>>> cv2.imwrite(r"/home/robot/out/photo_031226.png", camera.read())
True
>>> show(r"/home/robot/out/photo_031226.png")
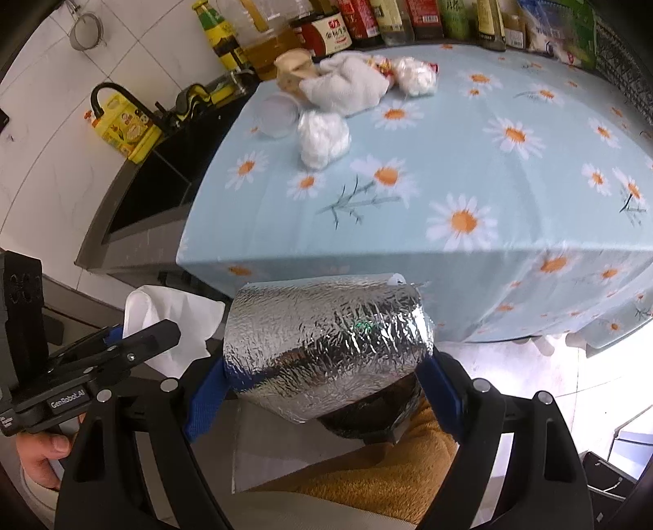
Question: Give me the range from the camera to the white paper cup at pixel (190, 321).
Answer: 16.1 cm

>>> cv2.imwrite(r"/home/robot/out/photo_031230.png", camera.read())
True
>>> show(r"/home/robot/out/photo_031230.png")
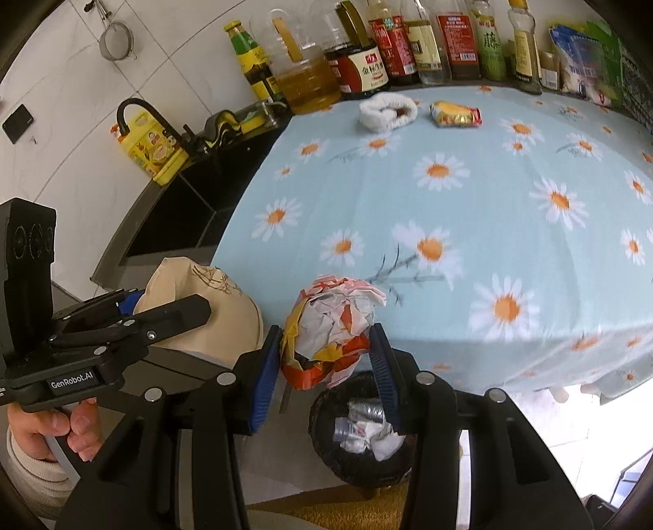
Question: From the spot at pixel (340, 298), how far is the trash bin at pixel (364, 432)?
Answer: 49.8 cm

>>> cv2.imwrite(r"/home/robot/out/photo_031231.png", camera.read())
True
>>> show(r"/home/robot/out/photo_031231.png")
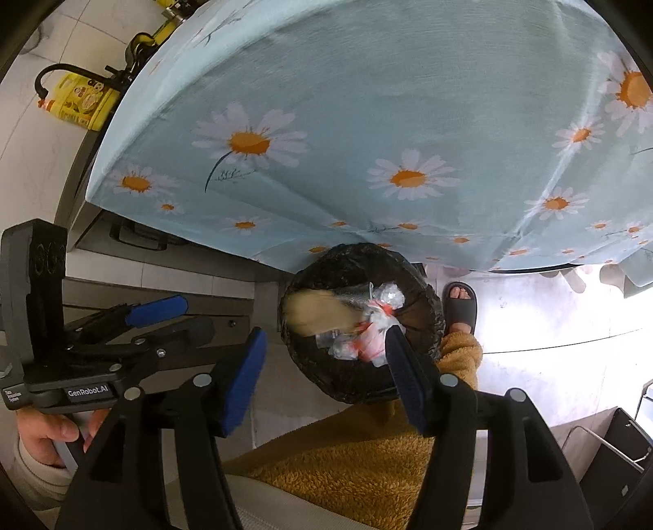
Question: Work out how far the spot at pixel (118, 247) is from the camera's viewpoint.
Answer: 47.2 cm

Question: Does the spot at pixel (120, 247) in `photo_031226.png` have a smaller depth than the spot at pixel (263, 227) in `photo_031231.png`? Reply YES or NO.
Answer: NO

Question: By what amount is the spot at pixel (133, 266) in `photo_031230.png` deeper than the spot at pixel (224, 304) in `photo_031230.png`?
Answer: 26.4 cm

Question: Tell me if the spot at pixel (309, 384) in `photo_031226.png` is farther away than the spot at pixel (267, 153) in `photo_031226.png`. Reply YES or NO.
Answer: NO

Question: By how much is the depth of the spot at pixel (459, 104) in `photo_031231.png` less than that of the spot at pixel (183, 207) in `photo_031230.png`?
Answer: 56.1 cm

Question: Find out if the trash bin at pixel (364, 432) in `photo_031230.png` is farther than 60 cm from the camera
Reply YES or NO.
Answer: NO

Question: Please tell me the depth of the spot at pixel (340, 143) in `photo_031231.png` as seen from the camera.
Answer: 11.5 cm

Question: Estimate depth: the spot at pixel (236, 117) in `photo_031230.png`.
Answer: 51.7 cm

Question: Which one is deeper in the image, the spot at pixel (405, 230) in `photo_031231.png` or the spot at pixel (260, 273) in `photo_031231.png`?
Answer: The spot at pixel (260, 273) in `photo_031231.png`

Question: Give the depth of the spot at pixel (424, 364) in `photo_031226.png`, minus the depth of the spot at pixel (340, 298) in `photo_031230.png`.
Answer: -2.4 cm

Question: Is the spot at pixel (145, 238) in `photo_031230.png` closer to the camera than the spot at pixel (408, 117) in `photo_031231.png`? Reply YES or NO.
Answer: NO

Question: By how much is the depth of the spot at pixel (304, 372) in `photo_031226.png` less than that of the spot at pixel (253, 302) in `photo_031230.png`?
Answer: 8.7 cm

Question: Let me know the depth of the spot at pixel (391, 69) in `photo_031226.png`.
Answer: 21.5 cm

